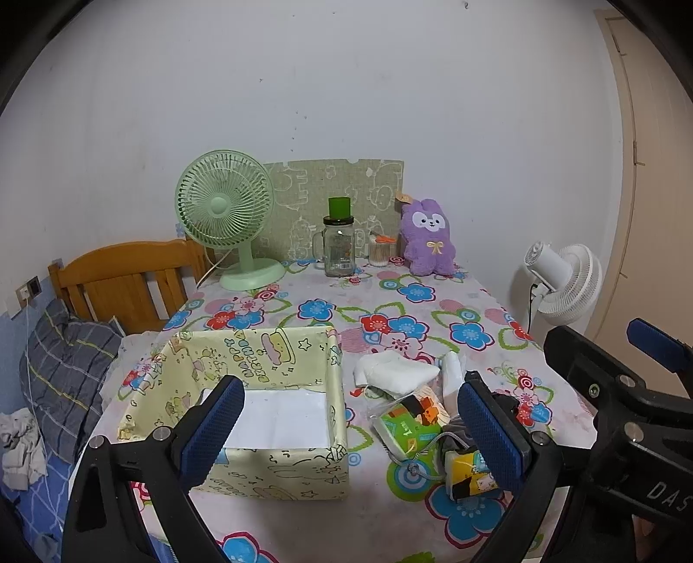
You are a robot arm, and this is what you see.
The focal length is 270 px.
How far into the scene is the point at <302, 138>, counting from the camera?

Its depth is about 23.7 inches.

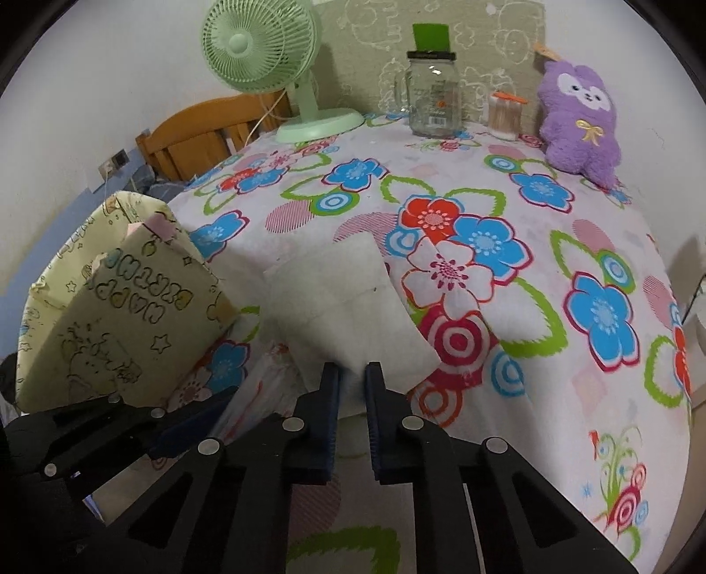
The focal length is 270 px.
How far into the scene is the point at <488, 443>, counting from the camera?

Its depth is about 2.6 inches.

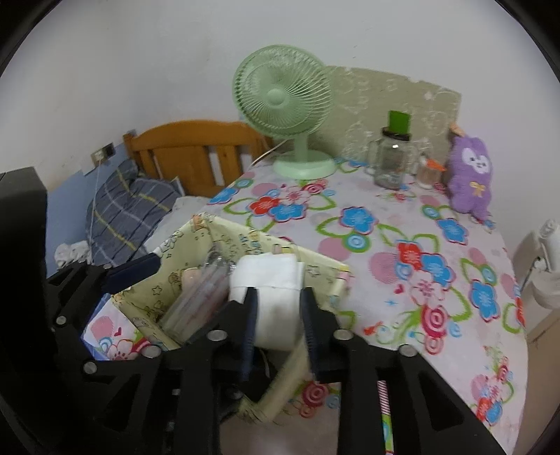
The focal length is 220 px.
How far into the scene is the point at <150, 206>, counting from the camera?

Its depth is about 31.4 inches.

